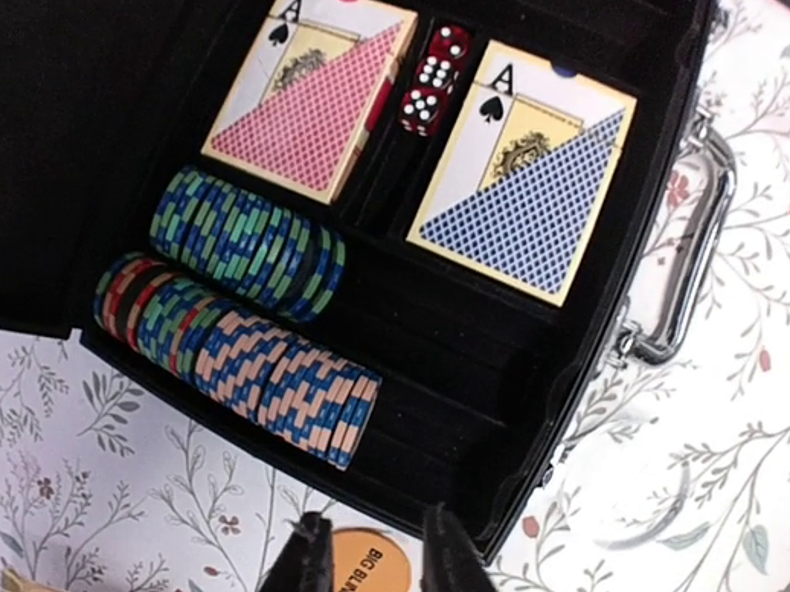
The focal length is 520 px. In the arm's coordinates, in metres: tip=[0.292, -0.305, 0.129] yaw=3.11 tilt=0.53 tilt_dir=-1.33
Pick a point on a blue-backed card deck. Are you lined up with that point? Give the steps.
Blue-backed card deck: at (511, 203)
Going straight down, the gripper lands at: (422, 415)
Offset right in the image ≈ 0.035 m
Offset up in the image ≈ 0.082 m
Image right, in the arm's axes = (cos(yaw), sin(yaw)) = (cos(3.11), sin(3.11)) = (-1.000, 0.032)
Image up, in the arm's axes = (-sin(yaw), cos(yaw)) = (-0.032, -1.000)
Move = offset right * image right + offset up * image up = 0.035 * (-1.000, 0.032) + 0.082 * (-0.032, -1.000) = (-0.038, -0.081) m
Target = tip + move = (0.292, -0.305) + (-0.038, -0.081) = (0.254, -0.386) m
Length of the move = sqrt((-0.038)^2 + (-0.081)^2) = 0.089 m
Lined up (within 0.02 m)? 0.089 >= 0.02, so no
